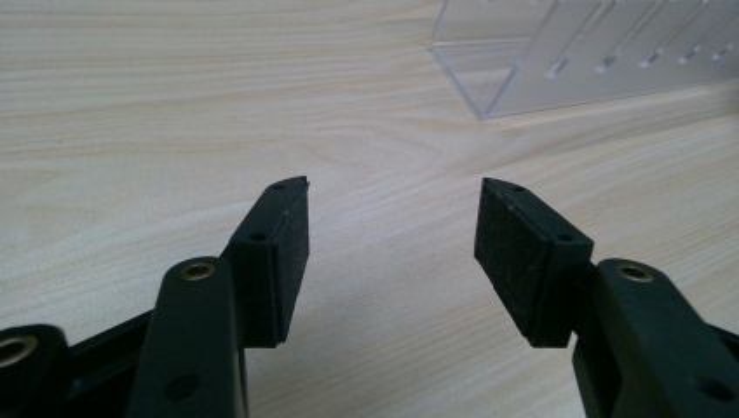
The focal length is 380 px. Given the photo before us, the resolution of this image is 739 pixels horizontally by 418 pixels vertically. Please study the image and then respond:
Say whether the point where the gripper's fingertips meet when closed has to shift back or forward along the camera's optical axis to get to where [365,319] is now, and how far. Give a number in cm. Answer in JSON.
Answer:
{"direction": "forward", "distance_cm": 2.6}

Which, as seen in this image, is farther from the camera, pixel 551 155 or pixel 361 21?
pixel 361 21

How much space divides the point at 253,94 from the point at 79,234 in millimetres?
95

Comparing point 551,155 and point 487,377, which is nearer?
point 487,377

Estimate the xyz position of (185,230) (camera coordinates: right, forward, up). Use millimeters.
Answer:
(-68, 140, -8)

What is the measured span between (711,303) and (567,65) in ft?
0.44

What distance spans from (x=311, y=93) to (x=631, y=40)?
172 millimetres

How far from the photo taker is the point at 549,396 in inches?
5.41

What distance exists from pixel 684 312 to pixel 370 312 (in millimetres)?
97

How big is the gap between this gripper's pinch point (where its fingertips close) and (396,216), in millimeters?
53

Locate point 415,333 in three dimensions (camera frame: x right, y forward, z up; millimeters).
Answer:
(17, 139, -46)

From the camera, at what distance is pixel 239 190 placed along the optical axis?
0.507 feet

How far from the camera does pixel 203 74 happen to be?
18.4 cm

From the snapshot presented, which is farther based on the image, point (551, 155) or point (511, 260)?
point (551, 155)

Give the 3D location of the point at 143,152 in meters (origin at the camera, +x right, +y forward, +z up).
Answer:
(-0.092, 0.154, 0.023)

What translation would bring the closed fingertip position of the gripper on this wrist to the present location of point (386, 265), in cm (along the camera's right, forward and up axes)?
(-0.3, 4.0, -2.1)

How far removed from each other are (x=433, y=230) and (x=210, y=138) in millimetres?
105

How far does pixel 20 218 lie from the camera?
129 mm

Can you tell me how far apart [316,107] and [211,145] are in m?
0.06

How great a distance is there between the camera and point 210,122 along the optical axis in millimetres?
169

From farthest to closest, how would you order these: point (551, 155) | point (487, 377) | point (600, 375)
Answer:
point (551, 155) → point (487, 377) → point (600, 375)

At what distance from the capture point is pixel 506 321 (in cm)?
15.0

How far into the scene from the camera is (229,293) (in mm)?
65

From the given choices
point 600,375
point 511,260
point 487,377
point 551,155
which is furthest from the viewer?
point 551,155

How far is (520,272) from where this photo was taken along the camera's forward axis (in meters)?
0.09

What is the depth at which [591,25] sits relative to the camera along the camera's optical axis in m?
0.17

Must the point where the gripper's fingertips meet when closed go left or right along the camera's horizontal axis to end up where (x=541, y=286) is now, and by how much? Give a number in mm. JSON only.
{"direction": "right", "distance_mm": 26}
